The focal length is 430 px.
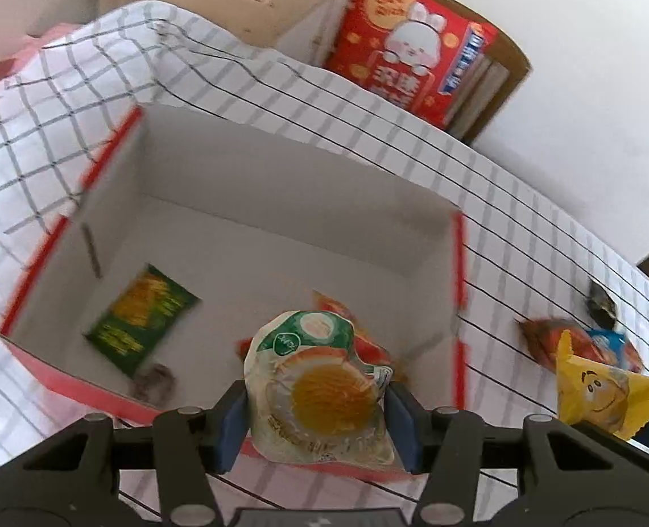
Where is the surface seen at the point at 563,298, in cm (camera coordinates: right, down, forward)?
(30.3, 4.1, 47.7)

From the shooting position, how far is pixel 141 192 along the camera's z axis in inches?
14.30

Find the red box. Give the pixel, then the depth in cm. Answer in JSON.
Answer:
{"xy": [266, 177], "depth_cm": 34.4}

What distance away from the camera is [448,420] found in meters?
0.095

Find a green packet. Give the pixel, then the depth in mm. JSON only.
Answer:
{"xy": [141, 319], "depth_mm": 300}

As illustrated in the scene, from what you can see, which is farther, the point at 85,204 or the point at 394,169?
the point at 394,169

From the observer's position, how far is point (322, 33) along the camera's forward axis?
0.815 metres

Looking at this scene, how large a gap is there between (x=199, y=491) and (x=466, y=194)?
51.2cm

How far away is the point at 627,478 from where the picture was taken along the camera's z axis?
2.20 inches

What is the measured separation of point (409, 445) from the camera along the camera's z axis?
0.098 metres

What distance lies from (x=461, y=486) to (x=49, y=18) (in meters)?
0.744

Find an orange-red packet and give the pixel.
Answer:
(360, 333)

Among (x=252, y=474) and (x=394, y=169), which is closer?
(x=252, y=474)

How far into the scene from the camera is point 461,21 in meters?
0.863

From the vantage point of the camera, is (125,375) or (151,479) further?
(125,375)

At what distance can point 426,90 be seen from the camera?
0.969 meters

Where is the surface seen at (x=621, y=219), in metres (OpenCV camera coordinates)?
(1.000, -0.163, 1.174)

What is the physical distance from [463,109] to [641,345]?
80.0 centimetres

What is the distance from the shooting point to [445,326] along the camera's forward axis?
293 millimetres

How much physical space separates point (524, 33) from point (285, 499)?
1132mm
